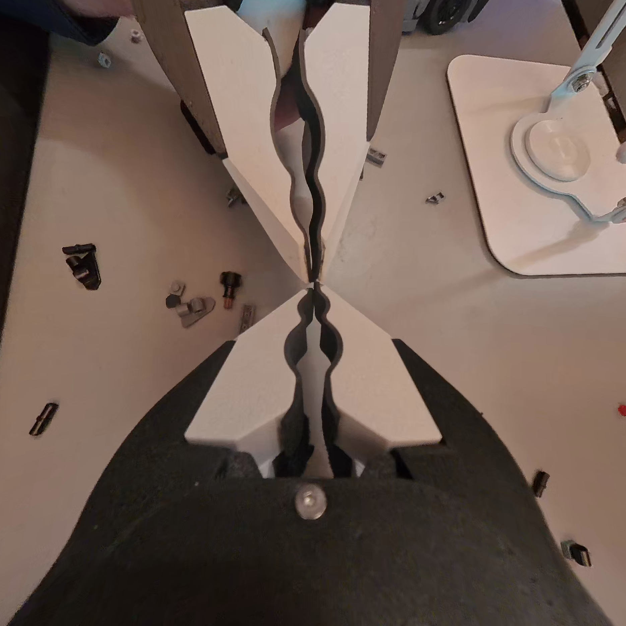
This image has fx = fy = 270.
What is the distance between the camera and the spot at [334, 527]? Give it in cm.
around 4.6 cm
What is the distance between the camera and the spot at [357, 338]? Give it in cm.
around 9.5 cm
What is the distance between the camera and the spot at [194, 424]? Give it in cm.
around 6.7 cm
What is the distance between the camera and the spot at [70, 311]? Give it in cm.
around 16.2 cm
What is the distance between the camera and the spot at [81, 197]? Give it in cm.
around 18.0 cm
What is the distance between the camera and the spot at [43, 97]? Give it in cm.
around 19.4 cm
